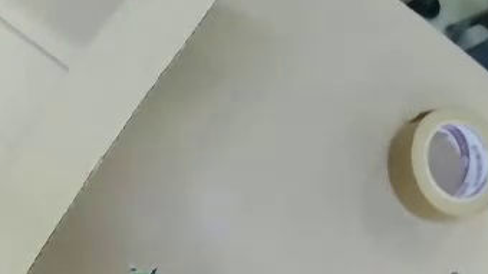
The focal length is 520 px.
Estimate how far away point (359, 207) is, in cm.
50.9
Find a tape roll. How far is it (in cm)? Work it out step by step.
Pixel: (445, 154)
Edges: (443, 109), (447, 217)
Span in pixels = sqrt((447 - 443)^2 + (217 - 109)^2) = 108 px
True span ≈ 10.6 cm
Distance = focal length * true span / span in pixels = 520 * 10.6 / 108 = 51.0 cm
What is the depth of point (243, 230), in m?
0.472
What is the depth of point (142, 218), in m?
0.450
